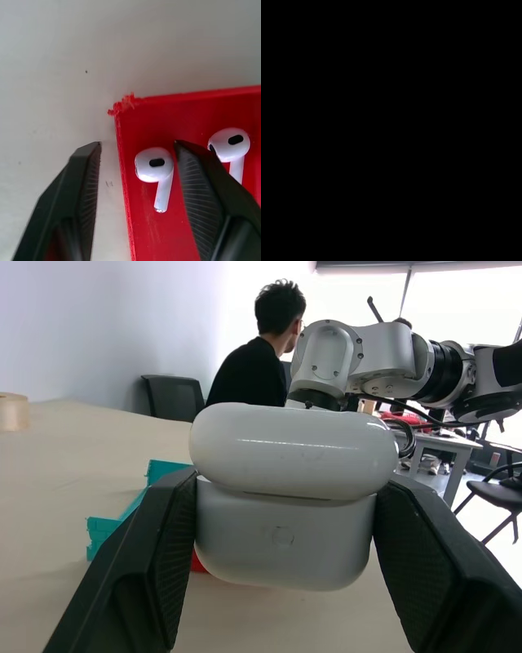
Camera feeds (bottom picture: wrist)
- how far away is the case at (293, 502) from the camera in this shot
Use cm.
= 8.3
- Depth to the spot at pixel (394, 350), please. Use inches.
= 11.8
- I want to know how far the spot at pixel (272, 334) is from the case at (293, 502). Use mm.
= 997
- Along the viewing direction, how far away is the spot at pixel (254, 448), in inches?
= 3.0
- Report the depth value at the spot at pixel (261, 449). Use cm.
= 7.6
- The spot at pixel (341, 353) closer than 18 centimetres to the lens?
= no
